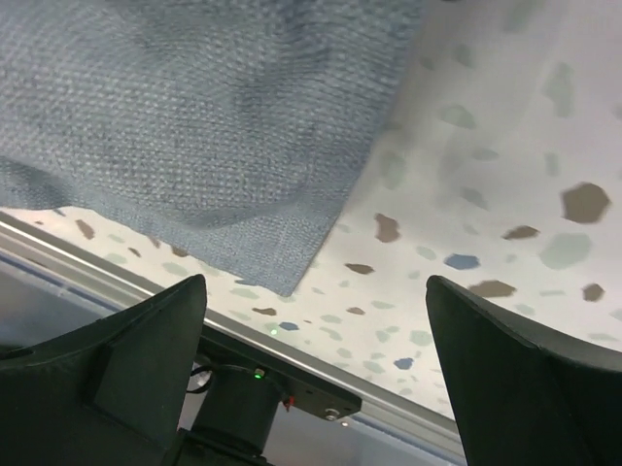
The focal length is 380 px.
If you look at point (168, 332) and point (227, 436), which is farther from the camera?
point (227, 436)

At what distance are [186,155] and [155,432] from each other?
0.294 ft

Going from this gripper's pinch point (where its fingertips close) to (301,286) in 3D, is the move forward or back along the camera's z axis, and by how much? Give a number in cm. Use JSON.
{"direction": "forward", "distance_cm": 9.1}

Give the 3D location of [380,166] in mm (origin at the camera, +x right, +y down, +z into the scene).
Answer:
(25, -30, 158)

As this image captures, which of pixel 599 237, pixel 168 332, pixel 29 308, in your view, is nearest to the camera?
pixel 168 332

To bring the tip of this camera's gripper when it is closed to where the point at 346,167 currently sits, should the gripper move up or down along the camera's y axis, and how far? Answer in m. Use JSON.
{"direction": "up", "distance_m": 0.044}

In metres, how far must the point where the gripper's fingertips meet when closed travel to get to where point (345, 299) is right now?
0.09

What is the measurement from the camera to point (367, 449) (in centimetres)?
46.0

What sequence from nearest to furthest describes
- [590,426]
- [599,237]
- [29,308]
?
[590,426] → [599,237] → [29,308]

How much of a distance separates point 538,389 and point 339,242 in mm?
133

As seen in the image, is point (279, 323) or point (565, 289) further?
point (279, 323)

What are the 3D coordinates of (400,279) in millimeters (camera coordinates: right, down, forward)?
(45, 22, 209)

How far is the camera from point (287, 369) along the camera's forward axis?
0.33 m

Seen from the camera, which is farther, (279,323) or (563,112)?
(279,323)

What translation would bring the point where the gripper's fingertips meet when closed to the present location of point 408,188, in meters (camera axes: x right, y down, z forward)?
(0.040, -0.039, 0.014)

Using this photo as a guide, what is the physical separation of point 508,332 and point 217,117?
0.360 feet

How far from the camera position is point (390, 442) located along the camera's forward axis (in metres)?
0.41

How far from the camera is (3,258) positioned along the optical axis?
324 mm

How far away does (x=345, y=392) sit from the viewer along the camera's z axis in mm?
342

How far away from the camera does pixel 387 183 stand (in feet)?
0.54

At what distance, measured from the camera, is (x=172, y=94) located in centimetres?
12.5

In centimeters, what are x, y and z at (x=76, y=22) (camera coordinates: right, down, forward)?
(-7.4, -6.6, 11.5)

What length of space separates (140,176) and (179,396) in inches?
3.11

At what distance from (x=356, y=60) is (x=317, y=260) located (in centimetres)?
12.4

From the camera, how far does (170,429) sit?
11.4 cm

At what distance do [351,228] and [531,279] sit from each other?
0.09 metres

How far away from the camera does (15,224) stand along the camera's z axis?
0.917 feet
